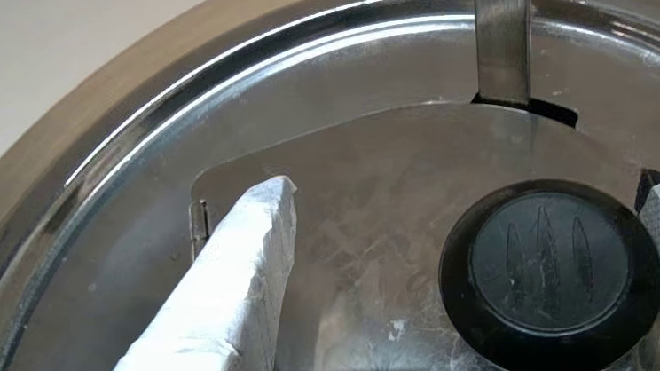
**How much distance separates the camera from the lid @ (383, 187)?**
14.1 centimeters from the camera.

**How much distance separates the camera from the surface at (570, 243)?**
11.0 centimeters from the camera.

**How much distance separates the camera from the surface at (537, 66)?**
16.2 centimeters from the camera.

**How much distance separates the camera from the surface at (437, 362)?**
11.3 centimeters from the camera.

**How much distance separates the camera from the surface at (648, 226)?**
10.7 centimeters from the camera.

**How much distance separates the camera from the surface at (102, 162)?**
18.6 centimeters from the camera.

